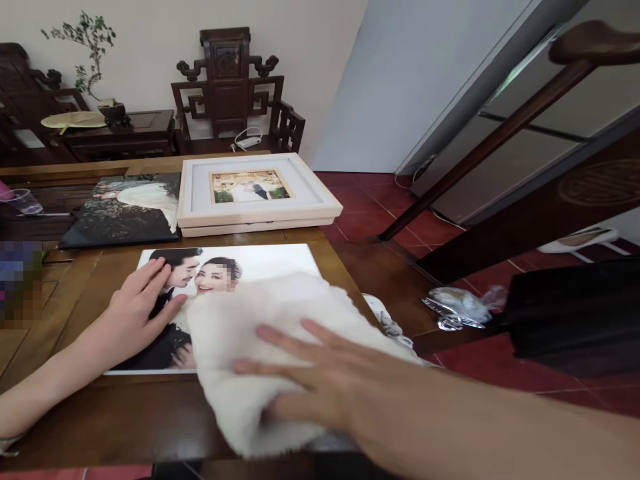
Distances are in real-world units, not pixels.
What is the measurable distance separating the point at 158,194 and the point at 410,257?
0.799 metres

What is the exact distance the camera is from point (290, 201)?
0.378m

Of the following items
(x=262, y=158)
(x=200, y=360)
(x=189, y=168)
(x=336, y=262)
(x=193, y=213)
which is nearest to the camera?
(x=200, y=360)

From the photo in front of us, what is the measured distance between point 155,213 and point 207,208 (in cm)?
11.6

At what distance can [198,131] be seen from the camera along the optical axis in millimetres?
1116

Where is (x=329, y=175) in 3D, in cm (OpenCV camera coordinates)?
(6.3, -77.8, 219.2)

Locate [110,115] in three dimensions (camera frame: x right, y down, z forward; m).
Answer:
(-0.832, -0.718, 0.654)

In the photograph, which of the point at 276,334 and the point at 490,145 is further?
the point at 490,145

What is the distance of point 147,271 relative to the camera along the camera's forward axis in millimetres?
210

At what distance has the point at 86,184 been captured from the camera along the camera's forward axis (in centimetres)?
43.0

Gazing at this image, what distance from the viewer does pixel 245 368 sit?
0.169 m

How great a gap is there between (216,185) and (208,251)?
0.635ft

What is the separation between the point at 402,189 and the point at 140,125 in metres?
2.105

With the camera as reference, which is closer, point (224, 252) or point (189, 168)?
point (224, 252)

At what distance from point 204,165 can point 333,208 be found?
301 millimetres

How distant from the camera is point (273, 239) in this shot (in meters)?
0.363

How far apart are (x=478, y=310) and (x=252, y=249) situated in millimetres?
636

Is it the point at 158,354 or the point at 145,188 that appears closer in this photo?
the point at 158,354

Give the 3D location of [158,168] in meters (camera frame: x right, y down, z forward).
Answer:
(-0.416, -0.269, 0.474)

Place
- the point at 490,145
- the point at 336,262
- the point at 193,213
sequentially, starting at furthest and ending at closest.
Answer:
1. the point at 490,145
2. the point at 336,262
3. the point at 193,213

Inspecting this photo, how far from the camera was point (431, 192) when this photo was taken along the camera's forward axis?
71.8 centimetres

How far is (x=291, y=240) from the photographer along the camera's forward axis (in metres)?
0.373

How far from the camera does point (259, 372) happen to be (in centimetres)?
16.8
